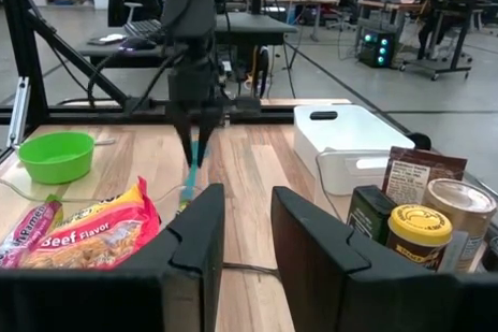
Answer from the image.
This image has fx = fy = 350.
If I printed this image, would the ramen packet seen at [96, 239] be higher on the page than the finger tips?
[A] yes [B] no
[B]
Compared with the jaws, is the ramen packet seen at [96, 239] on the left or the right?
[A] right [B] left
[B]
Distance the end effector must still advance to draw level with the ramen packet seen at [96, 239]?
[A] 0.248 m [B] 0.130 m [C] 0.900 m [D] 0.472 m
[B]
